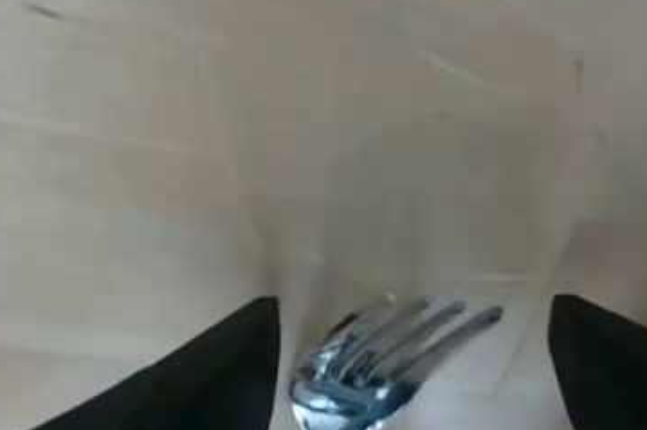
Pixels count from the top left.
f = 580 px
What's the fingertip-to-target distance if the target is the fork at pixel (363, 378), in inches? 0.7 in
